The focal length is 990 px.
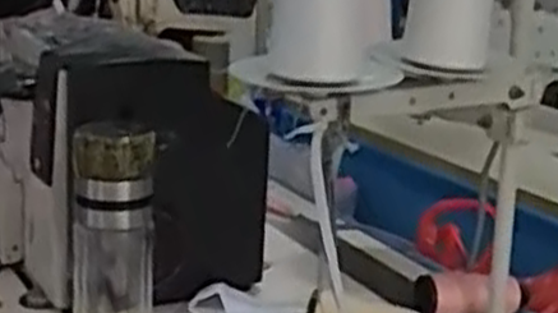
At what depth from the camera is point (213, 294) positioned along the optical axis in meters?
0.958

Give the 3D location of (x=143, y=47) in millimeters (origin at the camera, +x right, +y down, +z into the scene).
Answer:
(-134, -107, 984)

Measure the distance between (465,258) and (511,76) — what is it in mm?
320

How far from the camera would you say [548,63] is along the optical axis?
1782 millimetres

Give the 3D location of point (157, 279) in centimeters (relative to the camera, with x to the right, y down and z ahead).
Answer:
(-11.4, 11.5, 93.4)

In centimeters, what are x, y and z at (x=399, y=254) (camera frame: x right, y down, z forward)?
(14.1, 11.5, 114.9)

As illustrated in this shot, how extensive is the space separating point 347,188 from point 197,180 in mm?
819

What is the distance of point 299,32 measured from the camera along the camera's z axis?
2.405 feet

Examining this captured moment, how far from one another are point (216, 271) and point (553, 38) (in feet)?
3.406

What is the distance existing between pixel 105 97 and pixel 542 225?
68.9cm

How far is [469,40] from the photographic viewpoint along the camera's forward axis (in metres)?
0.789

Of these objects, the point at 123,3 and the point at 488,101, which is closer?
the point at 488,101

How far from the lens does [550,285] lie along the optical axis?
1.287m

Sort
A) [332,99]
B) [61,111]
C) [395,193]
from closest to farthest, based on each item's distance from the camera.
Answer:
1. [332,99]
2. [61,111]
3. [395,193]

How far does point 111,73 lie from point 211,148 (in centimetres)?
11.7

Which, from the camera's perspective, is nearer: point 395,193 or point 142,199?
point 142,199

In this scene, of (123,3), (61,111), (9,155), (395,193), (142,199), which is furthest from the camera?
(123,3)

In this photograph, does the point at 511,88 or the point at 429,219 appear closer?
the point at 511,88

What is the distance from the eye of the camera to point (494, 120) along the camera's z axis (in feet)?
2.887

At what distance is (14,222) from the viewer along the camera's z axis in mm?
1124

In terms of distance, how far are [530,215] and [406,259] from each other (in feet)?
0.883

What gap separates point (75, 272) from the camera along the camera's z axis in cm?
90.5

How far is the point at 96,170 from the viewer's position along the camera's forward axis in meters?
0.804
